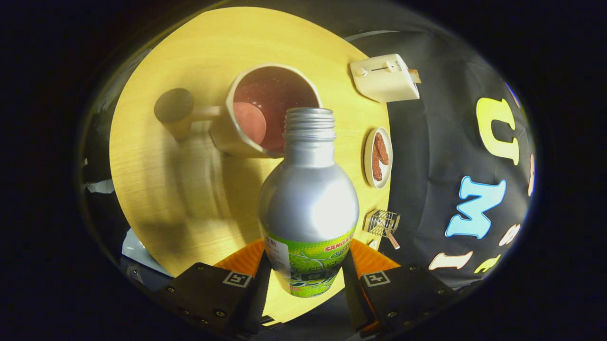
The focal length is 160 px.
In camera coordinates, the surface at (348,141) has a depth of 34 centimetres.
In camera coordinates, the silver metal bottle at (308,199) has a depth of 7 centimetres.
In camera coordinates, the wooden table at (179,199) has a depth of 15 centimetres.
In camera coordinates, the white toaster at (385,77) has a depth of 27 centimetres.
